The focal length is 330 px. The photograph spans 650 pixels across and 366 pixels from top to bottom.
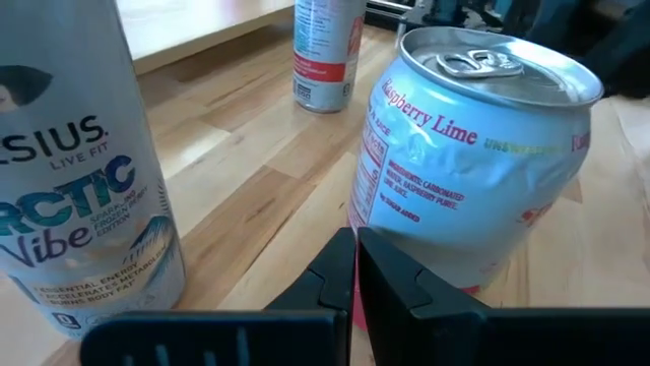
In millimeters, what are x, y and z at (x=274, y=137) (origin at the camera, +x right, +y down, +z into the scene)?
(-43, -39, 268)

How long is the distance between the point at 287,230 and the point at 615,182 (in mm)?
272

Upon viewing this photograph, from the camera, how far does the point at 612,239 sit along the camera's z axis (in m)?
0.22

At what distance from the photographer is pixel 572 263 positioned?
0.20 meters

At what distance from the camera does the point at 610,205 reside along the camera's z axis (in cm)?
24.4

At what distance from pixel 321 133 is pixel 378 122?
0.18m

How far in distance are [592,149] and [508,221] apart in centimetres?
29.2

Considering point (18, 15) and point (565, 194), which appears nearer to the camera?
point (18, 15)

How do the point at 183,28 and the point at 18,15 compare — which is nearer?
the point at 18,15

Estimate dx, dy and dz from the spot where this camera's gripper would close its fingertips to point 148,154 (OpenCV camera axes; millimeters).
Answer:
(-70, -30, 0)

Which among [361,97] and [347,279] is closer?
[347,279]

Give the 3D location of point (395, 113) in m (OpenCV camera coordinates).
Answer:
(0.020, -0.021, 0.094)

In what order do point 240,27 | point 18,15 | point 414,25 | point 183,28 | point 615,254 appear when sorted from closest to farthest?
point 18,15, point 615,254, point 183,28, point 240,27, point 414,25

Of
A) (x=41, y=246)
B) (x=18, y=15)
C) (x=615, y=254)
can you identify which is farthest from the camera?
(x=615, y=254)

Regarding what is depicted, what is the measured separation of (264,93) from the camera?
0.32 metres

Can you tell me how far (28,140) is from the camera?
7.7cm

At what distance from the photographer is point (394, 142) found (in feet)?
0.31

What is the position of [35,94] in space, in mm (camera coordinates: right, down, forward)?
(-65, -21, 73)

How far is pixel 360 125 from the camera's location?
296mm

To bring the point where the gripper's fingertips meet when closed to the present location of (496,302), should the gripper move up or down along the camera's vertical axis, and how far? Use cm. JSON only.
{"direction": "down", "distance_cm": 4.3}

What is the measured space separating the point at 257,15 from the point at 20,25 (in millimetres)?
338

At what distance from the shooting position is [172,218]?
0.450 feet

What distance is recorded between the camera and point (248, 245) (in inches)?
7.29

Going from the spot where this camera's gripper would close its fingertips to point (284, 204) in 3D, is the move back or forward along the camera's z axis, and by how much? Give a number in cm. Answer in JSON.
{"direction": "forward", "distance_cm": 10.3}

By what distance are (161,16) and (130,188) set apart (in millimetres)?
301

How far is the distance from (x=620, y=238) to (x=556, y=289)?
81mm

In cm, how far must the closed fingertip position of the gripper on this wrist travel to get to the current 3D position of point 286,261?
8.0
